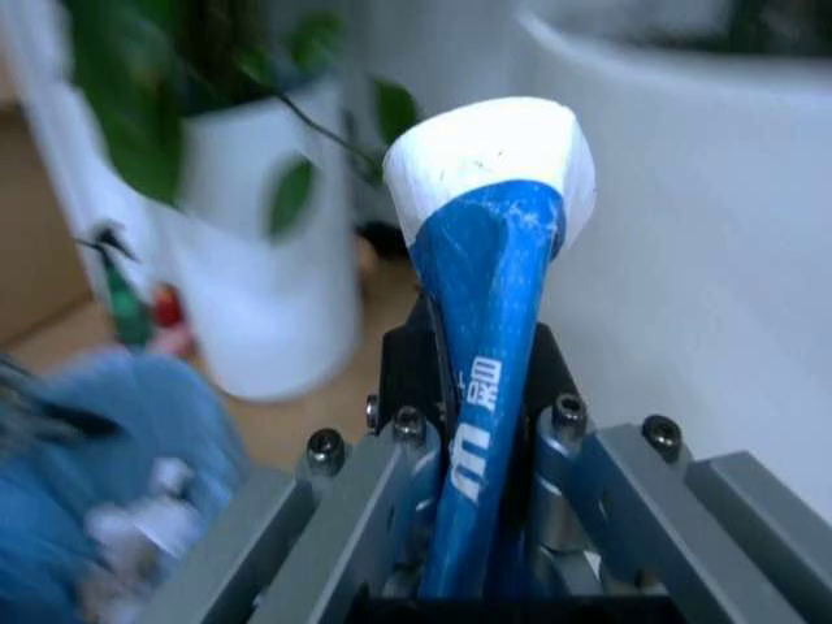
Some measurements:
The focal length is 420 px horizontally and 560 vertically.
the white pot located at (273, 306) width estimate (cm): 31
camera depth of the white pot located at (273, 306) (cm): 73
